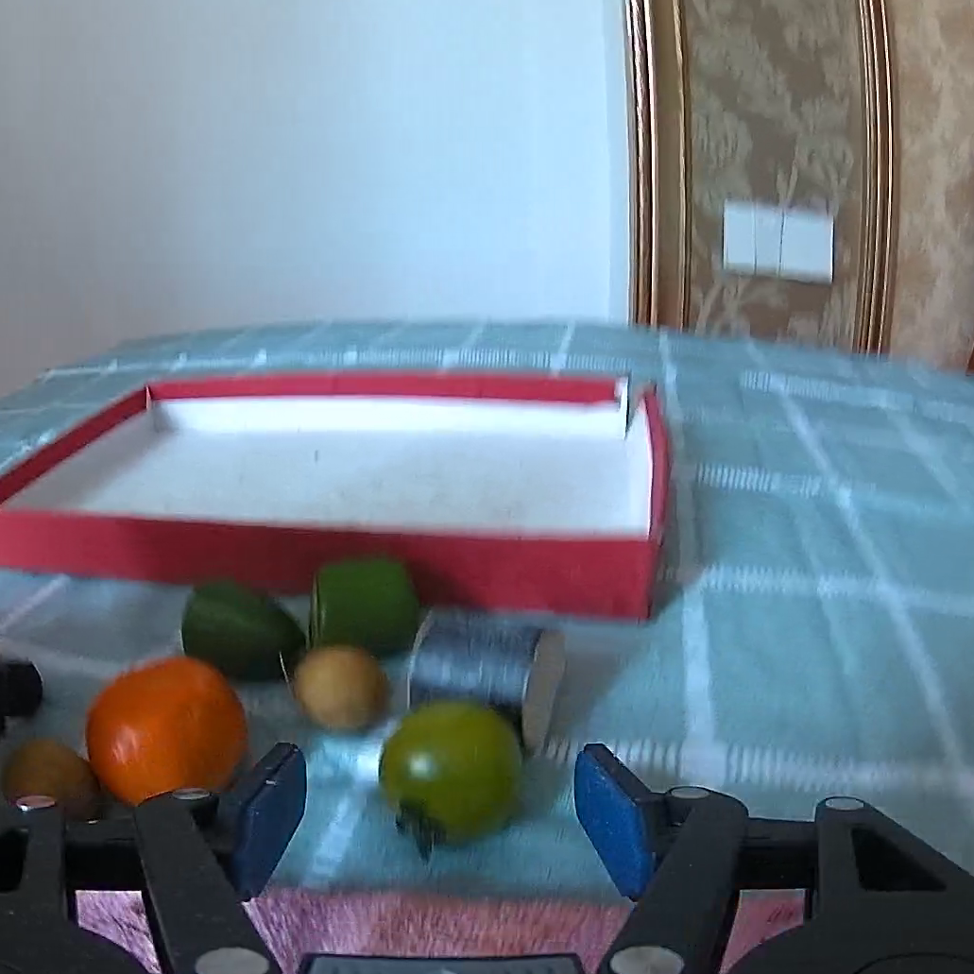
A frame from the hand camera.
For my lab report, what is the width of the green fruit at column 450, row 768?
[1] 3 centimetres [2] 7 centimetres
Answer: 1
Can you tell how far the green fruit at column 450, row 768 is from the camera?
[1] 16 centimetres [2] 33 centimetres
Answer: 1
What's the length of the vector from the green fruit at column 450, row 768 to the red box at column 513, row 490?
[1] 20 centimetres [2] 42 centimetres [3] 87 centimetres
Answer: 1
